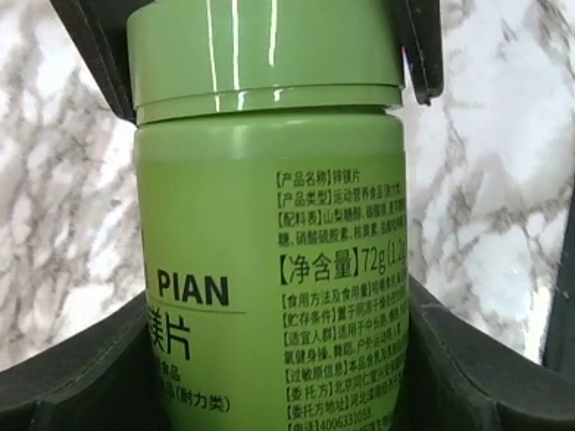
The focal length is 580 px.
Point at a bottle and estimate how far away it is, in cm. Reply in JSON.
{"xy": [269, 150], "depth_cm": 8.4}
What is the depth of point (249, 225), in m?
0.09
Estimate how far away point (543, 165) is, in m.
0.36
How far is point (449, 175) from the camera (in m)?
0.36
